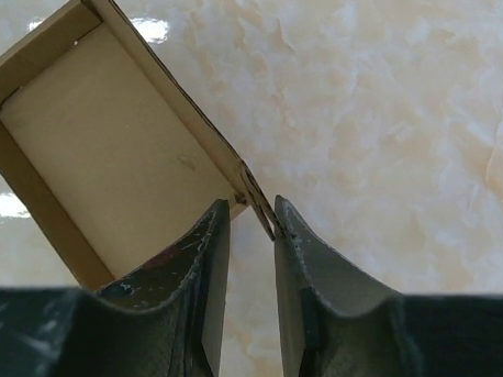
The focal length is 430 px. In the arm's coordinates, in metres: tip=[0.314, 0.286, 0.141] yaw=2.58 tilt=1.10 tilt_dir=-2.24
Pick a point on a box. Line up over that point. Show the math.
Box: at (114, 161)
Going straight down, the gripper lands at: (211, 226)
Gap right in the picture ≈ -0.058 m
Gap up in the picture ≈ 0.034 m
Picture right, in the arm's axes = (cos(yaw), sin(yaw)) = (cos(2.58), sin(2.58)) = (-0.846, 0.533)
Picture up, in the arm's axes = (-sin(yaw), cos(yaw)) = (-0.533, -0.846)
Move = gap right × picture right + gap up × picture up = -0.058 × (-0.846, 0.533) + 0.034 × (-0.533, -0.846) = (0.031, -0.060) m
New position = tip + move = (0.314, 0.286) + (0.031, -0.060) = (0.345, 0.226) m
Length of the move = √(0.031² + (-0.060)²) = 0.068 m
Lined up already (within 0.02 m)? 0.068 ≥ 0.02, so no
